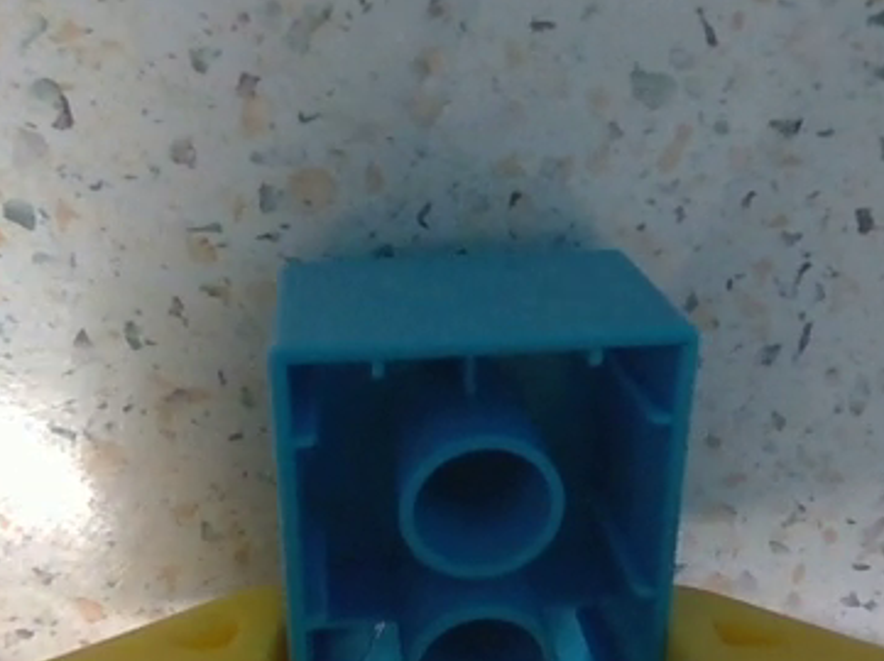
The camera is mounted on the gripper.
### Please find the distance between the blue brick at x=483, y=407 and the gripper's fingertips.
The blue brick at x=483, y=407 is located 0.029 m from the end effector's fingertips.

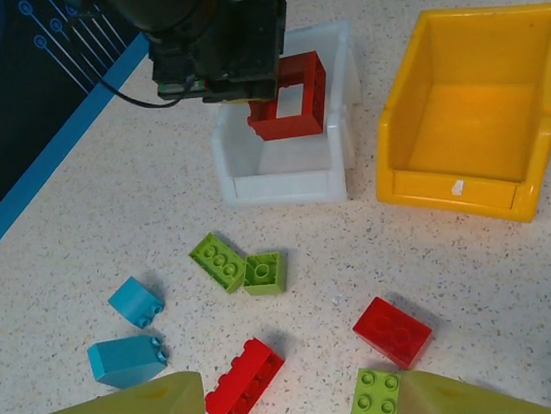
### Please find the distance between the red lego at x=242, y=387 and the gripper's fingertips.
The red lego at x=242, y=387 is located 0.224 m from the end effector's fingertips.

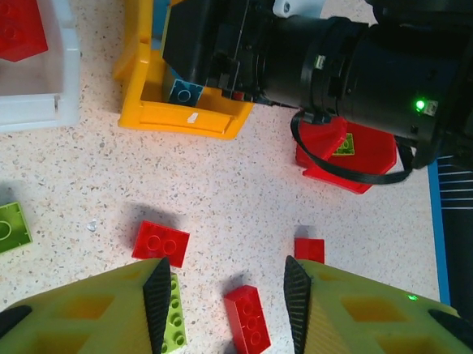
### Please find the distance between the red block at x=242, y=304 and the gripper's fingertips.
The red block at x=242, y=304 is located 0.255 m from the end effector's fingertips.

